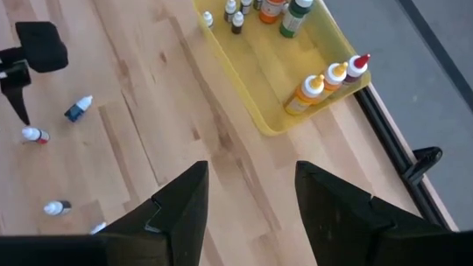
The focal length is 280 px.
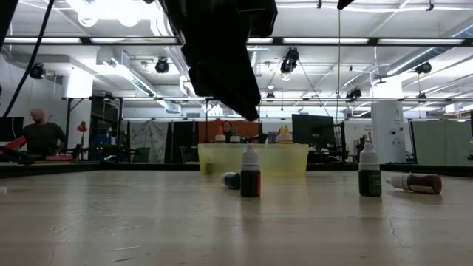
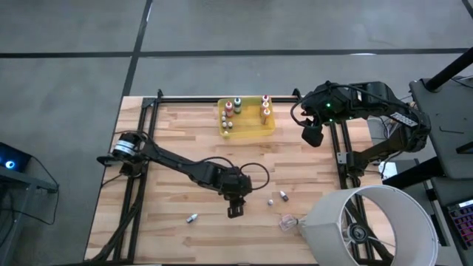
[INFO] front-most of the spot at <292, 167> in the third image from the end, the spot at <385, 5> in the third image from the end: The spot at <292, 167> in the third image from the end
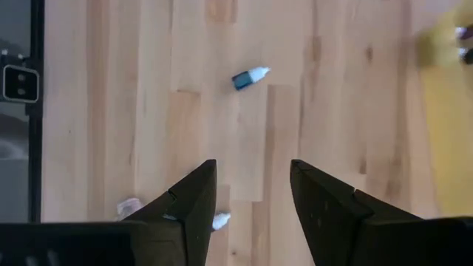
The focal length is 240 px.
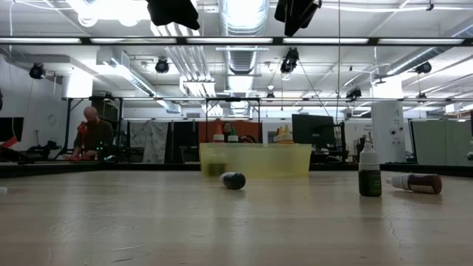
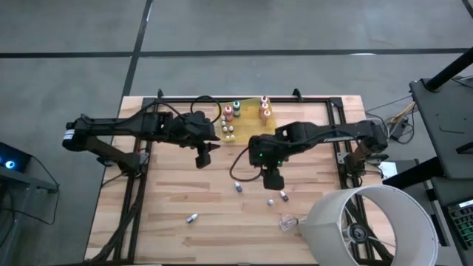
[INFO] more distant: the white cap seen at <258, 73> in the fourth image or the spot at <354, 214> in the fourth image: The white cap seen at <258, 73> in the fourth image
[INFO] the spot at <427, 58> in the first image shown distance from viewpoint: 61 in
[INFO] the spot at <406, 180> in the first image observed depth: 18 in
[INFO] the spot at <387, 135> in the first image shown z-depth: 18 in
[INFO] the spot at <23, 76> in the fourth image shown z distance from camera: 12 in
